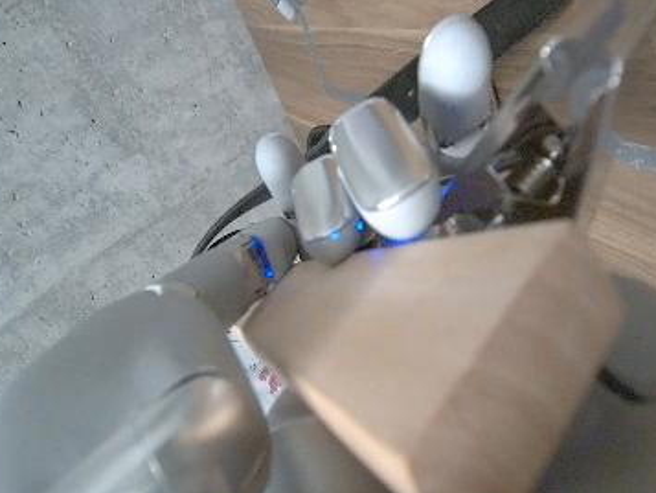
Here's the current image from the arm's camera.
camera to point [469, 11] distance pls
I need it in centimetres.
34.1
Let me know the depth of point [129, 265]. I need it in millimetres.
808
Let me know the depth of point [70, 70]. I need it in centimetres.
65.2
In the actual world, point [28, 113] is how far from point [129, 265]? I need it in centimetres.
28.6
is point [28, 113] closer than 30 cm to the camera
No
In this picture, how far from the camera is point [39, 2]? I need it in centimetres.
60.5
